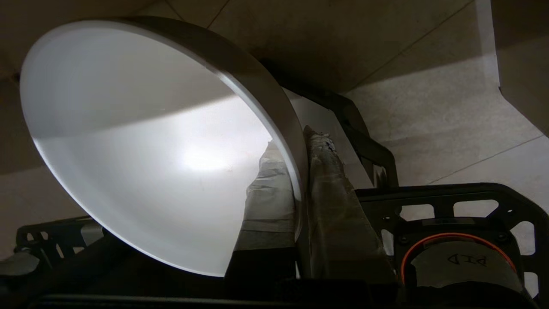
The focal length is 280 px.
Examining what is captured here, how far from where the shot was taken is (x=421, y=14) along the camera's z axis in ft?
1.721

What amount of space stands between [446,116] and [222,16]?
558 millimetres

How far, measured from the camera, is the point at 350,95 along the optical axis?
2.106ft

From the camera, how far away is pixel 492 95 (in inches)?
22.29

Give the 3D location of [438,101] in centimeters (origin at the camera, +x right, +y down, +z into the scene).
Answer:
(35.5, -12.1, 60.0)

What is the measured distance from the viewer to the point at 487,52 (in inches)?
20.65

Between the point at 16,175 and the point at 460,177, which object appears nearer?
the point at 460,177

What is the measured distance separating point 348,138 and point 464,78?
0.320 meters

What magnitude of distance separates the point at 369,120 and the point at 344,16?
0.784 feet

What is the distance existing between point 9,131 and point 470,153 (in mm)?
1274

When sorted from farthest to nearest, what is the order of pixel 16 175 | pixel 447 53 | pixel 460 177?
pixel 16 175 → pixel 460 177 → pixel 447 53

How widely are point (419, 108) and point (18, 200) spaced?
127.4 cm

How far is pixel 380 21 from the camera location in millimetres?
549

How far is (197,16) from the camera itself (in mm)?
641

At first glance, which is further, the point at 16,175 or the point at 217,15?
the point at 16,175

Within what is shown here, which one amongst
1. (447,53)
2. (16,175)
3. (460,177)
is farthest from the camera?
(16,175)

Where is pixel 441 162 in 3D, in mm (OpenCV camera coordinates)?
(406, 15, 673)

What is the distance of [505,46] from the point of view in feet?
1.457

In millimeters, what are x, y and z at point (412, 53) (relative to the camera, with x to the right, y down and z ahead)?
(278, -211, 559)

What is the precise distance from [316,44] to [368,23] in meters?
0.113

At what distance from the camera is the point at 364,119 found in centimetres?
66.1

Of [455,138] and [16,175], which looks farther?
[16,175]

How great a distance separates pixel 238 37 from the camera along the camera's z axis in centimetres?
63.9
